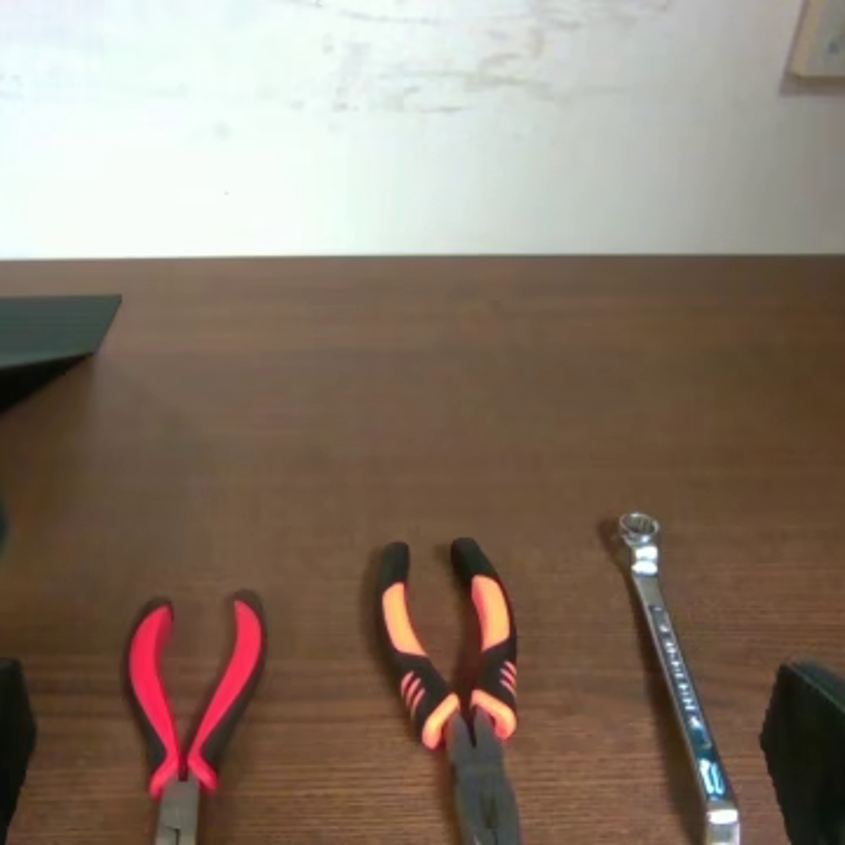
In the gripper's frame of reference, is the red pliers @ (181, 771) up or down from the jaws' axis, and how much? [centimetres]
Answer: 13.9 cm down
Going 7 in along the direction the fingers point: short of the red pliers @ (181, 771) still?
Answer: nope
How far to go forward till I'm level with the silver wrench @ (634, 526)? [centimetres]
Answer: approx. 22.6 cm
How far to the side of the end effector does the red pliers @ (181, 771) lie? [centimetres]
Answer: 7.2 cm to the left
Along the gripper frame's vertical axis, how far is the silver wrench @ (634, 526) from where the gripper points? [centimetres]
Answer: 11.8 cm down
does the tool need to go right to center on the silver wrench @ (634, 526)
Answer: yep
